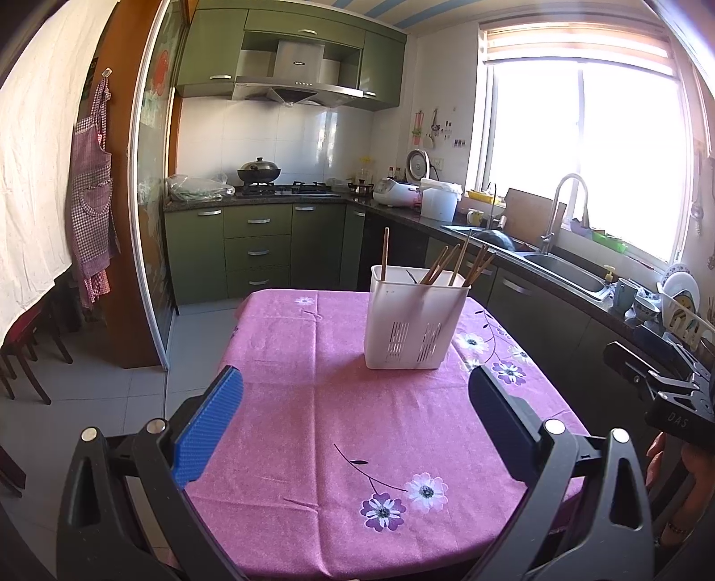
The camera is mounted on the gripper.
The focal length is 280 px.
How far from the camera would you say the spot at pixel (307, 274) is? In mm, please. 2052mm from the camera.
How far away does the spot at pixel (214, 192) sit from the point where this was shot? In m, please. Somewhere near 1.562m.
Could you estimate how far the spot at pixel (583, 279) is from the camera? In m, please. Approximately 0.911m.
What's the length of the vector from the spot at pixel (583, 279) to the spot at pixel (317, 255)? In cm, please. Approximately 172.1cm.
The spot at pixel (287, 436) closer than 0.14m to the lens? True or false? false
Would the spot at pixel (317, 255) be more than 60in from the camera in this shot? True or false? true
